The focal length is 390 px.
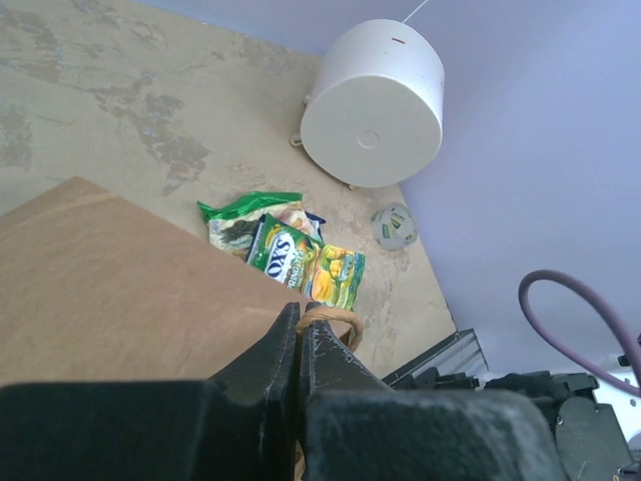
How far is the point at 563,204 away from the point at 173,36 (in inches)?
30.06

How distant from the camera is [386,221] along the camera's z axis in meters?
0.80

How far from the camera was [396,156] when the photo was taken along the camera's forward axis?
2.244 ft

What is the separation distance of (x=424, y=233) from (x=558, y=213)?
0.30m

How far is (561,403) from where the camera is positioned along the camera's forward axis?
23.9cm

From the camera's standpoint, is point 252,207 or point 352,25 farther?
point 352,25

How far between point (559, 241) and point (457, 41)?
47.8 cm

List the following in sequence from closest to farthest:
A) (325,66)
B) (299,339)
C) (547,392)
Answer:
(299,339)
(547,392)
(325,66)

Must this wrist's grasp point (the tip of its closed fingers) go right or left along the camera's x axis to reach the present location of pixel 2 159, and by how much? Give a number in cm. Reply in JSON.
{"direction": "left", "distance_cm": 34.1}

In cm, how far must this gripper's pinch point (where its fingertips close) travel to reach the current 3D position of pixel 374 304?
59.6

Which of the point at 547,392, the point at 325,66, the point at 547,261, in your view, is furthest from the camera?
the point at 547,261

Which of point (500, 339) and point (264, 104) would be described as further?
point (500, 339)

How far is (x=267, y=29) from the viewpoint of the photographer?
0.79 m

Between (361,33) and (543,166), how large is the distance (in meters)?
0.43

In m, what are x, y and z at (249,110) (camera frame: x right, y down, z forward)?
(-0.135, -0.238, 0.694)

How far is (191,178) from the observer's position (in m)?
0.56

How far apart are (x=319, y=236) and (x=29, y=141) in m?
0.40

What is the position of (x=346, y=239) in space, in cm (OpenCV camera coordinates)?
(3.9, -0.8, 74.1)

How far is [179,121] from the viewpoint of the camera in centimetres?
58.7

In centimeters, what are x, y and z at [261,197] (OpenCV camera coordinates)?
(-9.4, -6.8, 57.8)

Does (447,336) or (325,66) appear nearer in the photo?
(325,66)

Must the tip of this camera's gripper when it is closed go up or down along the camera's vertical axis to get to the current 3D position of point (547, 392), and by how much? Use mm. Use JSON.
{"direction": "down", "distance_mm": 95}

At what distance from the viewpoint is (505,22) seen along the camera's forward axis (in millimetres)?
775

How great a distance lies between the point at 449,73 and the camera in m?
0.87

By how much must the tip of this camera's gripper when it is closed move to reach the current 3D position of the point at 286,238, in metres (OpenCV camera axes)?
(-0.047, -0.032, 0.409)

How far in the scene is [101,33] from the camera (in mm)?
552

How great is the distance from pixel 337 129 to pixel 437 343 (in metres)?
0.48
